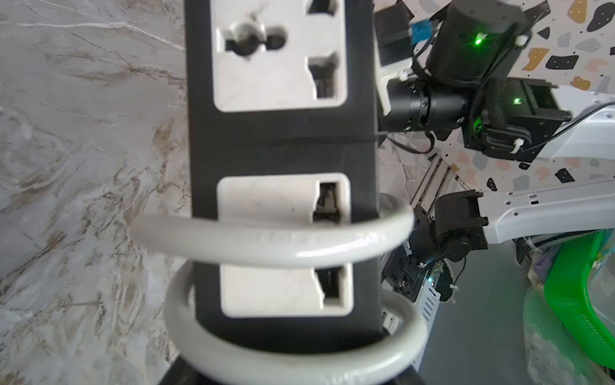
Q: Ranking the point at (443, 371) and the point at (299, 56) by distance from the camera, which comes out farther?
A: point at (443, 371)
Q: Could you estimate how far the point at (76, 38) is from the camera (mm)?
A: 417
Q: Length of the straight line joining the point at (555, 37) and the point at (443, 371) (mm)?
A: 600
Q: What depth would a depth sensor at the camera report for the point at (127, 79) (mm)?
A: 432
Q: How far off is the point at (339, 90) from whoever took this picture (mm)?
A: 67
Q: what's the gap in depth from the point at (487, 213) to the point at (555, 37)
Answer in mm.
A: 105
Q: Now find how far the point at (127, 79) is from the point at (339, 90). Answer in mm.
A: 488
